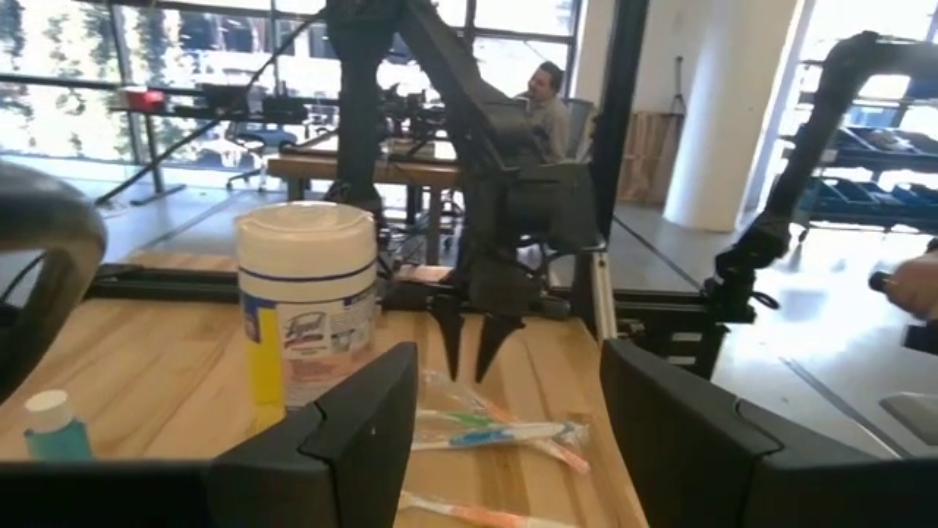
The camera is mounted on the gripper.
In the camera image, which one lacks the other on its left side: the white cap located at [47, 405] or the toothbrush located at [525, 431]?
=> The white cap
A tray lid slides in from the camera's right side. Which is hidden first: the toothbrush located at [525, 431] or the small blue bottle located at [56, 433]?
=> The toothbrush
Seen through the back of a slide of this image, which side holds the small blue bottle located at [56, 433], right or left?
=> Right
